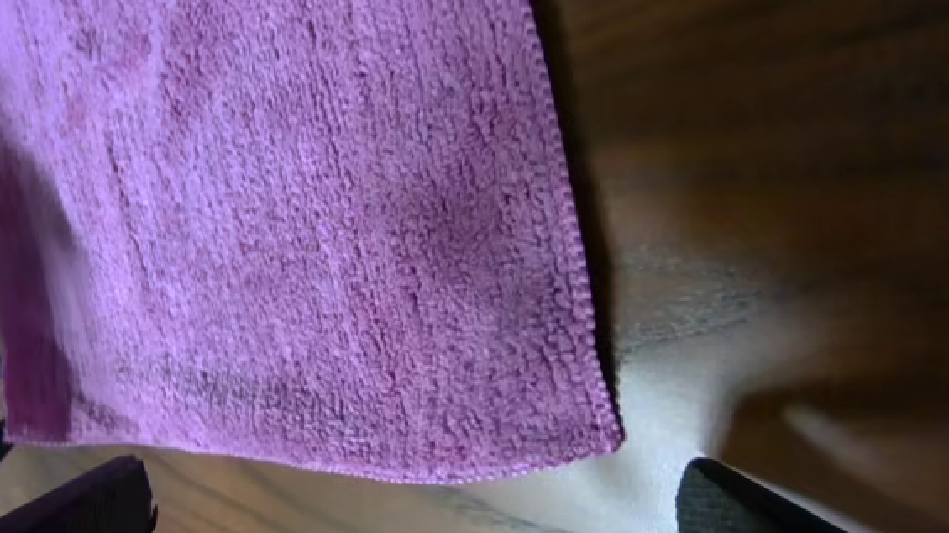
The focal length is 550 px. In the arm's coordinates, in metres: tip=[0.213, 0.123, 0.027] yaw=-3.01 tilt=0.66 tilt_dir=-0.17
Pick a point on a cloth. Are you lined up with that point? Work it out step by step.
Cloth: at (264, 174)
Where the gripper would land if lowered straight down: (493, 430)
Error right in the picture ≈ -0.075 m
Error up in the picture ≈ 0.054 m
Picture right, in the arm's axes = (cos(yaw), sin(yaw)) = (cos(-3.01), sin(-3.01)) = (-0.991, -0.131)
Picture up, in the arm's axes = (-sin(yaw), cos(yaw)) = (0.131, -0.991)
Move = error right × picture right + error up × picture up = -0.075 × (-0.991, -0.131) + 0.054 × (0.131, -0.991) = (0.081, -0.044) m
New position = tip + move = (0.213, 0.123) + (0.081, -0.044) = (0.294, 0.079) m
Distance to move = √(0.081² + (-0.044)²) = 0.092 m
Lined up (within 0.02 m)? 0.092 ≥ 0.02, so no
